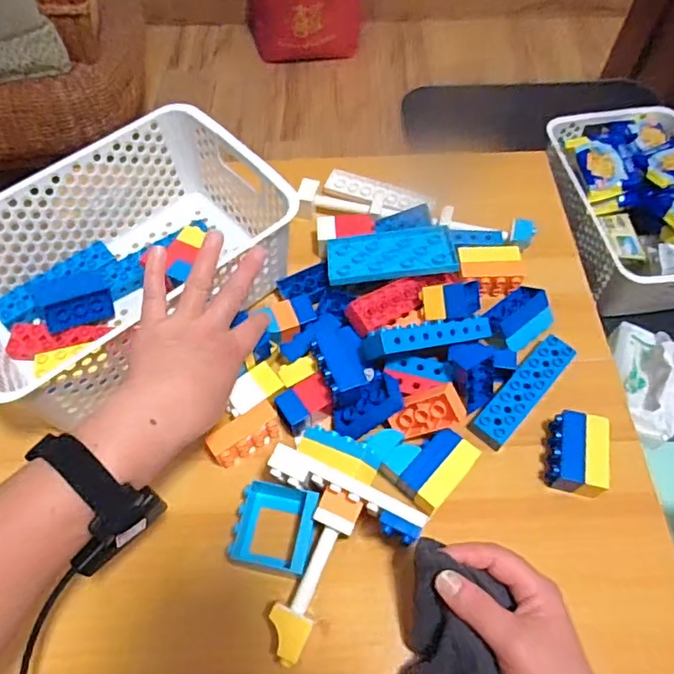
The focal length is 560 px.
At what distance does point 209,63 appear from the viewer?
166.3 centimetres

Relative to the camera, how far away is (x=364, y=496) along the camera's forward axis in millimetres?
432

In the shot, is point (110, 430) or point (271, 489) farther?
point (271, 489)

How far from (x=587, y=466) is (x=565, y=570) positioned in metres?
0.091

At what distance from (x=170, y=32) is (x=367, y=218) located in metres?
1.431

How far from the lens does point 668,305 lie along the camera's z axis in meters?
0.782

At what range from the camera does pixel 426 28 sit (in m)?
1.756

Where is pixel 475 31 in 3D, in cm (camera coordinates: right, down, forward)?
(42.3, -93.6, 173.0)

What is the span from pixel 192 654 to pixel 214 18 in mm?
1755

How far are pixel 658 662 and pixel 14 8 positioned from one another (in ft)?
4.299

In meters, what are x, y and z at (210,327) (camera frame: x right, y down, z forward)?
(-0.099, -0.007, 0.440)

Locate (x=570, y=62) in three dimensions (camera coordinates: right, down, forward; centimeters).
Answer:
(67.6, -79.5, 164.0)

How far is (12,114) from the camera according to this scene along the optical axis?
1.084 m

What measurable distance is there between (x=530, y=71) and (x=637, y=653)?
165.0 cm

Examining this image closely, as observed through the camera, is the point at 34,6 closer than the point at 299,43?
Yes

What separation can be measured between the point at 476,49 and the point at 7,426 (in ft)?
5.441

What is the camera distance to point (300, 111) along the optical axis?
1559 mm

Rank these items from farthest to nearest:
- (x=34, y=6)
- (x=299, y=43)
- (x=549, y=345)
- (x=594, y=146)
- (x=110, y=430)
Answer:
(x=299, y=43) > (x=34, y=6) > (x=594, y=146) > (x=549, y=345) > (x=110, y=430)

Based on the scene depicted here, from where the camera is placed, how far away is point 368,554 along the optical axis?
1.541ft

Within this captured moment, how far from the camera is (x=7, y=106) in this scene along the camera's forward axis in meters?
1.074

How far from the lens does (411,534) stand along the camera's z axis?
419 millimetres

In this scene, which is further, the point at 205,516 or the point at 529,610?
the point at 205,516

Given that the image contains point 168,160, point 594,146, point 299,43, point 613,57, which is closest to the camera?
point 168,160
